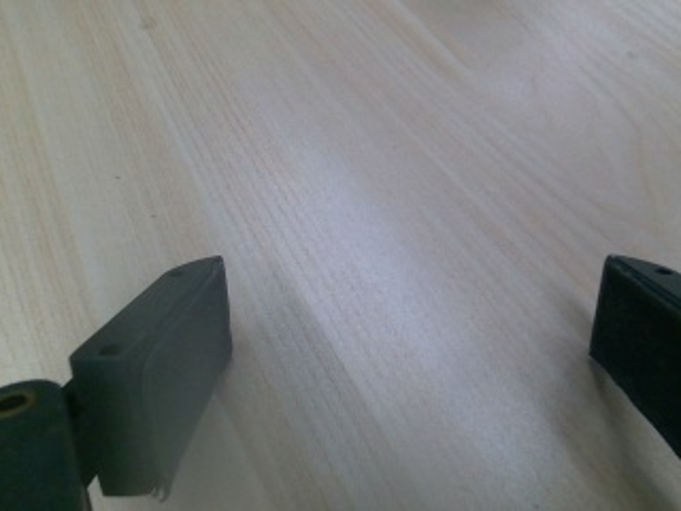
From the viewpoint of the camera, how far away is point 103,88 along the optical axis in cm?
15.0

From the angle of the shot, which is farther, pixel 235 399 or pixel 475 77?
pixel 475 77

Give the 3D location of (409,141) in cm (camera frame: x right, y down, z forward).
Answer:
(2.0, -3.2, 13.0)

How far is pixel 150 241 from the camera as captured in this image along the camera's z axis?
0.121 m

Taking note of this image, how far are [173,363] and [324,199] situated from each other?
6.5 cm

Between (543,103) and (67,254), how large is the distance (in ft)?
0.450

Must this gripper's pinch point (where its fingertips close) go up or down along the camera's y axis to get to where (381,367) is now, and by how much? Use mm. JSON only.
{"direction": "down", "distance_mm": 18}

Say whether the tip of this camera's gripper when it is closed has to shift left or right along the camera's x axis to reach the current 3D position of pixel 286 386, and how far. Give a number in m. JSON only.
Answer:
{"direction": "left", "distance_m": 0.027}

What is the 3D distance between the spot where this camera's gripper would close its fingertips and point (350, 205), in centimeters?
2.5

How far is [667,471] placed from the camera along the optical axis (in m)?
0.085

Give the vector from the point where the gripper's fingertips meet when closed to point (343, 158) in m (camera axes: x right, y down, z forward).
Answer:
(-0.015, -0.033, 0.017)

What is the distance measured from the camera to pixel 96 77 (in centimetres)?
15.3

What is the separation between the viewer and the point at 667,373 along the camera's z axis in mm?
67

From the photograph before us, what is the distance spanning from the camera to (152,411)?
0.210 feet

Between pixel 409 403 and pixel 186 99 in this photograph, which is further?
pixel 186 99

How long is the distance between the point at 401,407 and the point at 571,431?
0.035 metres

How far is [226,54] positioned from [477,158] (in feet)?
0.293

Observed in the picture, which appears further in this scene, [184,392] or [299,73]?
[299,73]

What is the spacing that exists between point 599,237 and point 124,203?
0.123 meters

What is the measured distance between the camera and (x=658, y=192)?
115 mm

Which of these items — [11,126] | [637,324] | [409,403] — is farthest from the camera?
[11,126]

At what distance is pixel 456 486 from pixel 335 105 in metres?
0.106

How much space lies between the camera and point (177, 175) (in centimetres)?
13.1

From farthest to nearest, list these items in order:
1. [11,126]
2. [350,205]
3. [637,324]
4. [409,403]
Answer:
[11,126]
[350,205]
[409,403]
[637,324]

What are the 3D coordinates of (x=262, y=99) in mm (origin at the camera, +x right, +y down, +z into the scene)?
(-23, -48, 142)

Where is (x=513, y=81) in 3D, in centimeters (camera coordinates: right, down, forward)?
(5.3, -5.3, 13.8)

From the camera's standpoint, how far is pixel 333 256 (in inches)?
4.50
